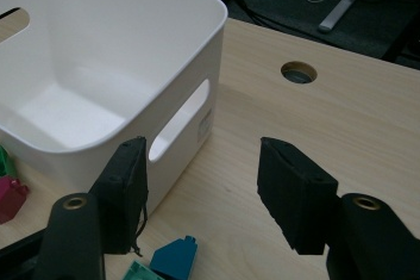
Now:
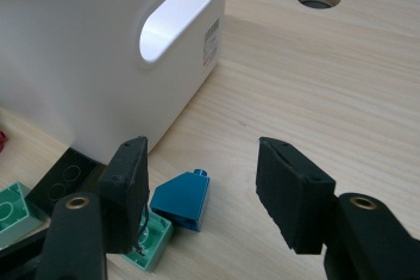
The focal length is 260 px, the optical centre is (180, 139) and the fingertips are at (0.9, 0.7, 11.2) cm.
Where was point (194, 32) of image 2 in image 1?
[191, 126]
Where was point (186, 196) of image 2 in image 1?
[178, 259]
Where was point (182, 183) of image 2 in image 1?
[176, 248]
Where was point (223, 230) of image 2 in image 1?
out of view
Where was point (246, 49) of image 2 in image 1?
[235, 119]
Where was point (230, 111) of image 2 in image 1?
[218, 177]
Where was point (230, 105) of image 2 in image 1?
[219, 172]
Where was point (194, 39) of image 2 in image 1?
[190, 131]
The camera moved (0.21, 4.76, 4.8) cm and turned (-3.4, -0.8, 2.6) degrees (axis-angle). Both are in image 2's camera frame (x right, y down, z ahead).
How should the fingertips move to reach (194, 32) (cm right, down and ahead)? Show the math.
Same point in image 1: (191, 126)
Lens distortion: small
Corrected for the turn = (191, 126) rotated by (3.4, 0.8, -2.6) degrees = (194, 110)
Shift in y = 110 - 32 = 78 px
Pixels from centre = 110 - 139 = -29 px
Depth = (focal length * move down - pixels from centre * move ahead) / shift = (260 * 4.76 - (-29) * 4.8) / 78 = (1237.6 - (-139.2)) / 78 = 1376.8 / 78 = 17.7 cm
Right of the camera = (x - centre x) * depth / focal length = (194 - 180) * 17.7 / 260 = 1.0 cm
Down from the camera = (y - centre y) * depth / focal length = (32 - 139) * 17.7 / 260 = -7.3 cm
Offset = (right, down, depth) - fingertips = (1.0, -7.3, 17.7) - (0.9, 0.7, 11.2) = (0.1, -8.0, 6.5) cm
Is that point where the fingertips would close? no
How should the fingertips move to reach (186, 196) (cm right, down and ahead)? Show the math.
Same point in image 1: (178, 259)
Lens distortion: small
Corrected for the turn = (178, 259) rotated by (3.4, 0.8, -2.6) degrees = (187, 241)
Shift in y = 241 - 196 = 45 px
Pixels from centre = 241 - 139 = 102 px
Depth = (focal length * move down - pixels from centre * move ahead) / shift = (260 * 4.76 - 102 * 4.8) / 45 = (1237.6 - 489.6) / 45 = 748 / 45 = 16.6 cm
Right of the camera = (x - centre x) * depth / focal length = (186 - 180) * 16.6 / 260 = 0.4 cm
Down from the camera = (y - centre y) * depth / focal length = (196 - 139) * 16.6 / 260 = 3.6 cm
Offset = (right, down, depth) - fingertips = (0.4, 3.6, 16.6) - (0.9, 0.7, 11.2) = (-0.5, 2.9, 5.4) cm
Is that point where the fingertips would close? no
